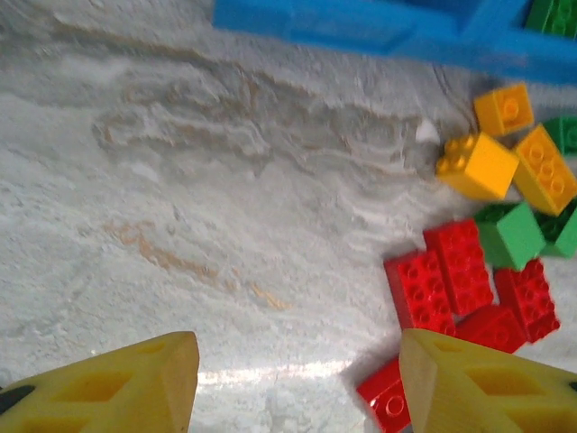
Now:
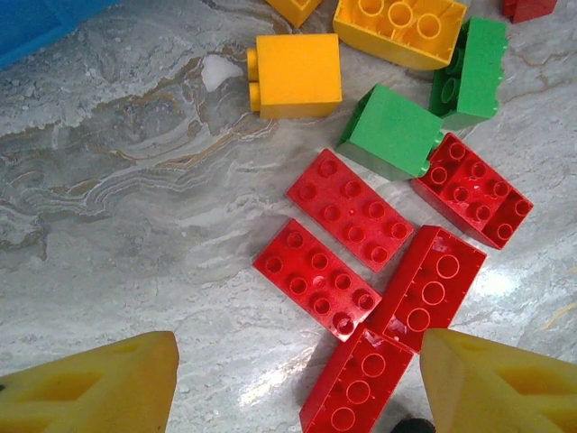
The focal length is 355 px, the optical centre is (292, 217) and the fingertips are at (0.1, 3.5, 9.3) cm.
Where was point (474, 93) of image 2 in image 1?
[567, 241]
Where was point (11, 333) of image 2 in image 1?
[201, 213]
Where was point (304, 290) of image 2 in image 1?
[420, 300]
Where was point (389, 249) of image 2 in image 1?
[475, 304]
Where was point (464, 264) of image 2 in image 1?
[510, 342]
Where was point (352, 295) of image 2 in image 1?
[443, 321]
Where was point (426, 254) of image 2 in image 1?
[493, 322]
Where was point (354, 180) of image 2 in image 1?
[482, 249]
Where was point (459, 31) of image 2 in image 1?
[570, 200]
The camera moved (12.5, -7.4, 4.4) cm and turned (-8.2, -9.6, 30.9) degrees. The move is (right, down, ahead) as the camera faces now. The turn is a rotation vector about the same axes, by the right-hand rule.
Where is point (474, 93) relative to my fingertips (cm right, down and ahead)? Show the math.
Match in image 1: (567, 241)
Lens distortion: small
Corrected for the turn = (567, 241) rotated by (8.2, 9.6, -30.9) degrees = (638, 0)
Shift in x = 638 - 474 = 164 px
Pixels from centre = 638 - 292 = 346 px
Depth = (focal length × move right - pixels from centre × move ahead) / shift = (355 × 12.5 - 346 × 4.4) / 164 = (4437.5 - 1522.4) / 164 = 2915.1 / 164 = 17.8 cm
Right of the camera = (x - centre x) × depth / focal length = (474 - 292) × 17.8 / 355 = 9.1 cm
Down from the camera = (y - centre y) × depth / focal length = (93 - 217) × 17.8 / 355 = -6.2 cm
From the fingertips = (right, down, depth) - fingertips = (9.1, -6.2, 17.8) - (0.1, 3.5, 9.3) = (9.0, -9.7, 8.5) cm
Would closing now pinch that exact spot? no
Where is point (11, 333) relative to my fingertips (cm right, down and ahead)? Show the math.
Match in image 1: (201, 213)
Lens distortion: small
Corrected for the turn = (201, 213) rotated by (8.2, 9.6, -30.9) degrees = (257, 196)
Shift in x = 257 - 11 = 246 px
Pixels from centre = 257 - 292 = -35 px
Depth = (focal length × move right - pixels from centre × move ahead) / shift = (355 × 12.5 - (-35) × 4.4) / 246 = (4437.5 - (-154)) / 246 = 4591.5 / 246 = 18.7 cm
Right of the camera ≈ -15.1 cm
Down from the camera ≈ 6.2 cm
From the fingertips = (right, down, depth) - fingertips = (-15.1, 6.2, 18.7) - (0.1, 3.5, 9.3) = (-15.2, 2.7, 9.4) cm
Would closing now pinch that exact spot? no
